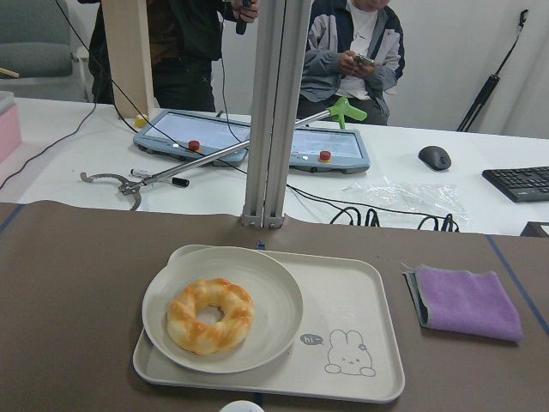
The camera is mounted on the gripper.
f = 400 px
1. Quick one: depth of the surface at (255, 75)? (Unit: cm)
I'd estimate 54.1 centimeters.
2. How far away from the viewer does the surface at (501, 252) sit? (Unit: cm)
Maybe 66.5 centimeters.
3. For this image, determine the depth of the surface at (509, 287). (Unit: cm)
Somewhere near 60.7 centimeters.
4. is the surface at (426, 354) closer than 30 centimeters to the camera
No
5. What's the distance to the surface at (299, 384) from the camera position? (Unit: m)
Its depth is about 0.444 meters.
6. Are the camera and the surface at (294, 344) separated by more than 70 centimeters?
No
